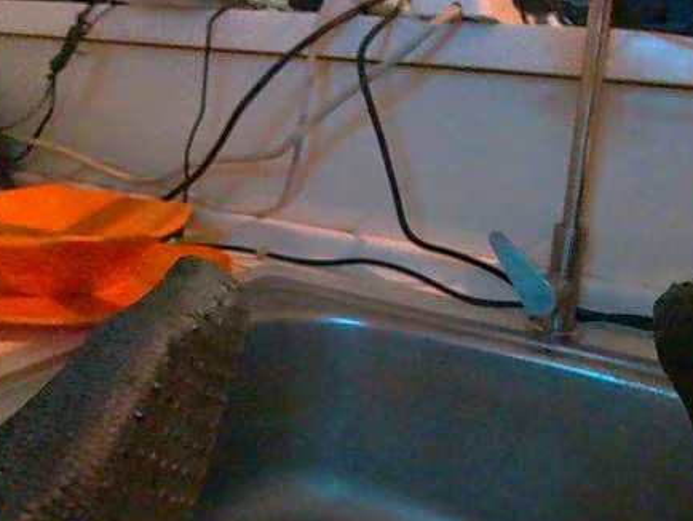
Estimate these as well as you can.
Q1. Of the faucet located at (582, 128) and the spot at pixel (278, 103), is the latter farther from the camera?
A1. yes

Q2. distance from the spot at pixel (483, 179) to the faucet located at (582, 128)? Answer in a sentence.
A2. The spot at pixel (483, 179) and the faucet located at (582, 128) are 0.103 m apart.

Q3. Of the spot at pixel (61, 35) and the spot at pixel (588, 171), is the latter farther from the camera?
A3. no

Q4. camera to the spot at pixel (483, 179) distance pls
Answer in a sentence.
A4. The depth of the spot at pixel (483, 179) is 0.525 m.

